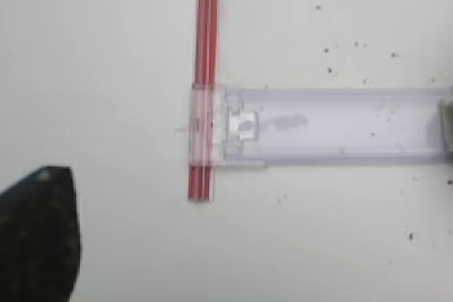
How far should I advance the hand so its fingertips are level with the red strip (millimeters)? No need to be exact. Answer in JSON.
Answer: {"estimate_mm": 155}
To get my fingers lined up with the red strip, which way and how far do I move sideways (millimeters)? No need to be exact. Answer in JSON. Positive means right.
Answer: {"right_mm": -42}
